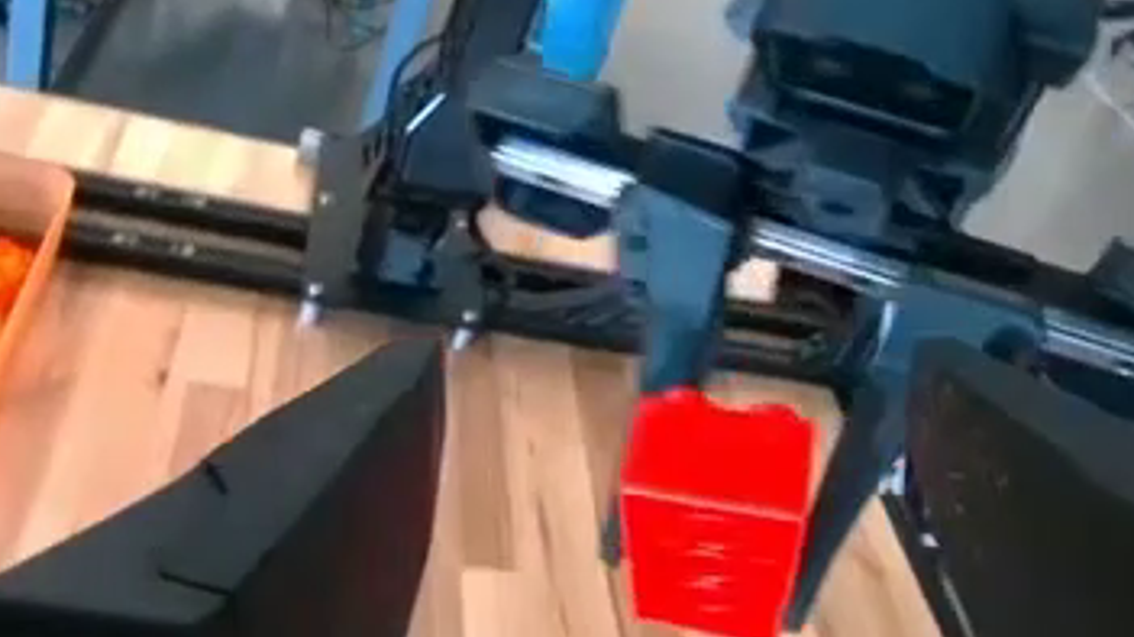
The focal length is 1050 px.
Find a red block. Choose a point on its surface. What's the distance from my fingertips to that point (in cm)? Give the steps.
Where the fingertips would meet: pixel (698, 390), depth ≈ 11.0 cm
Red block: pixel (712, 457), depth ≈ 18.4 cm
Ahead = object depth - fingertip depth = 18.4 - 11.0 = 7.4 cm
Right of the fingertips ≈ 0.9 cm
Down from the fingertips ≈ 2.5 cm
Total distance = sqrt(ahead^2 + right^2 + down^2) = sqrt(7.4^2 + 0.9^2 + 2.5^2) = 7.9 cm
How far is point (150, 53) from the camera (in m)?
2.352
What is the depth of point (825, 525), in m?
0.219
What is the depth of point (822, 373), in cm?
84.7
